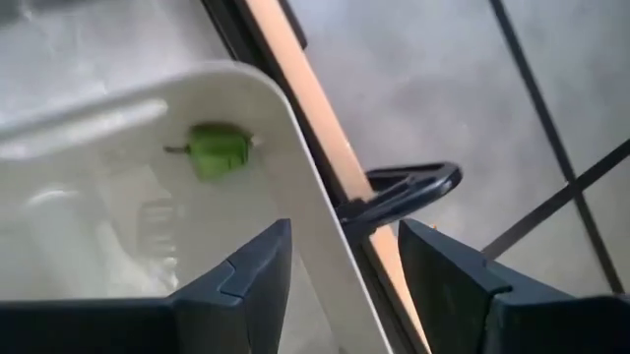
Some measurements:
Prompt: the depth at the surface at 139,265, in metres? Digits only.
Response: 0.17

Prompt: In this picture, how far from the camera is the surface at 555,32, in metres? Digits only.
Response: 1.46

Prompt: If I'm looking through this camera, how far away is the surface at 530,96, in metres? Digits only.
Response: 1.40

Prompt: i need the depth for the surface at 213,199
Answer in metres. Digits only.
Response: 0.19

Prompt: If I drew a straight line from the surface at 213,199 to the surface at 139,265, how long would it be, in metres? Digits only.
Response: 0.05

Prompt: How far away from the viewer does the surface at 504,178 sit, in metres? Digits only.
Response: 1.35

Prompt: distance camera the surface at 560,157
Answer in metres. Digits only.
Response: 1.45

